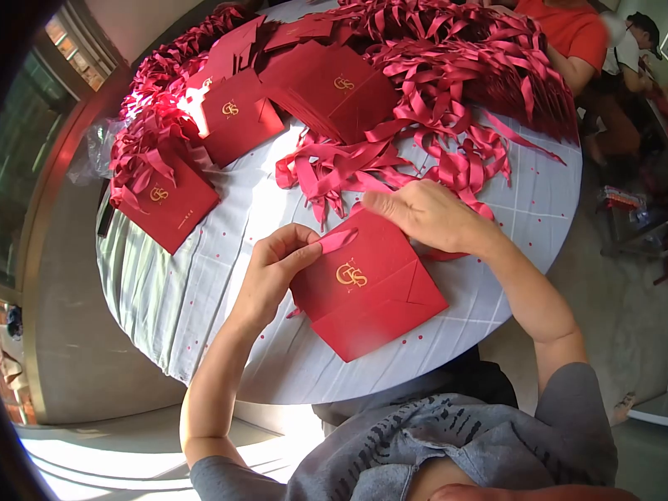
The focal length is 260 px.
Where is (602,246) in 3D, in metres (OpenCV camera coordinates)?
(1.561, -0.031, 0.882)

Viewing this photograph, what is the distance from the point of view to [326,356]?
11.91 inches

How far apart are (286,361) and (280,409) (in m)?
1.020

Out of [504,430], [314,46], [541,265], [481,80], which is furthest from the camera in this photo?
[314,46]

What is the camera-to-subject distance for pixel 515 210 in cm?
30.5

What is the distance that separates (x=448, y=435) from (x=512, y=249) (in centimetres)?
21.2

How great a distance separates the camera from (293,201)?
37.2 centimetres

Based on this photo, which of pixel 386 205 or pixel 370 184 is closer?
pixel 386 205

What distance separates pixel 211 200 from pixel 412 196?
0.331m

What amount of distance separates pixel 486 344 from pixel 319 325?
3.170 feet

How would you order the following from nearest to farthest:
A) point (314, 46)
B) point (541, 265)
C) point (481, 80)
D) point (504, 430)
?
1. point (504, 430)
2. point (541, 265)
3. point (481, 80)
4. point (314, 46)

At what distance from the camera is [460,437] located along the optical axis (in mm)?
195

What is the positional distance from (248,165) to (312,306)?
27.5 centimetres

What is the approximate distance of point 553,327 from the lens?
0.708 feet

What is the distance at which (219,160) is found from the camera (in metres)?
0.426

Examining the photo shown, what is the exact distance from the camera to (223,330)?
0.773 ft

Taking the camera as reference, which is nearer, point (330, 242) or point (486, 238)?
point (486, 238)

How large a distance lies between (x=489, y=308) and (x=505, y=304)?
0.025 meters

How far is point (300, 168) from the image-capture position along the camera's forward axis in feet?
1.197

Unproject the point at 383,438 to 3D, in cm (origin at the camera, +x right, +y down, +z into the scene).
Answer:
(4.5, 20.2, 21.9)

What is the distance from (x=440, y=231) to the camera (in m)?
0.208

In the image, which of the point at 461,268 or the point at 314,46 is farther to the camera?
the point at 314,46

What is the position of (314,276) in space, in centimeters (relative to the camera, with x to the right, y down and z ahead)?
(-2.2, 2.8, 28.5)
